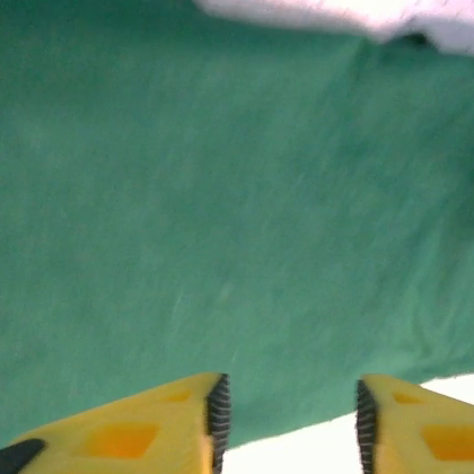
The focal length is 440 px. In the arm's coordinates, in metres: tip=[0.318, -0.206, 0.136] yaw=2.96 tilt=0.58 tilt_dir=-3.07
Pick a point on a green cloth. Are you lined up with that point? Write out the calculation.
Green cloth: pixel (190, 192)
Spot straight below the gripper: (144, 236)
Error right in the image ≈ 0.022 m
Error up in the image ≈ 0.016 m
Image right, in the arm's axes = (cos(yaw), sin(yaw)) = (cos(2.96), sin(2.96)) = (-0.984, 0.181)
Image up, in the arm's axes = (-sin(yaw), cos(yaw)) = (-0.181, -0.984)
Move = error right · image right + error up · image up = 0.022 · (-0.984, 0.181) + 0.016 · (-0.181, -0.984) = (-0.025, -0.012) m
Goal = tip + move = (0.318, -0.206) + (-0.025, -0.012) = (0.293, -0.218) m
Length of the move = √((-0.025)² + (-0.012)²) = 0.028 m
Lined up (within 0.02 m)? 0.028 ≥ 0.02, so no
